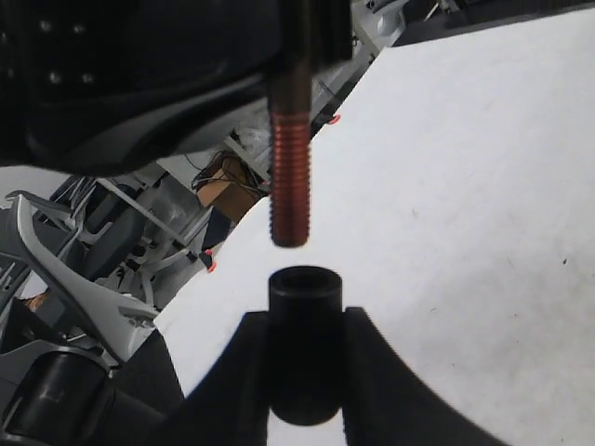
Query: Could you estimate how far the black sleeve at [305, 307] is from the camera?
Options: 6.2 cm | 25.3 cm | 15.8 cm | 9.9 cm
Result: 9.9 cm
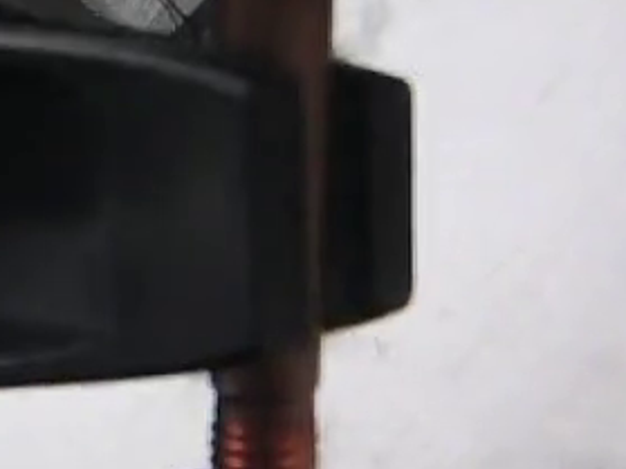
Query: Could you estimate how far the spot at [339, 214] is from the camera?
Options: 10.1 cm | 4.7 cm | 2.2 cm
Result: 10.1 cm
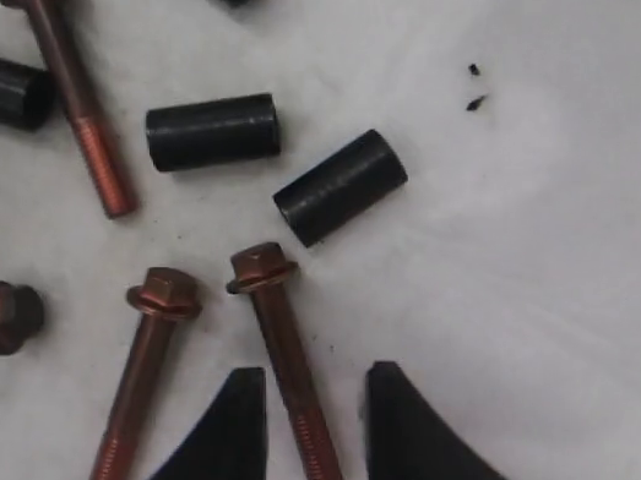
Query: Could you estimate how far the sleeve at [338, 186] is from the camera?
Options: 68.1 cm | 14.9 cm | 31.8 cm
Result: 14.9 cm
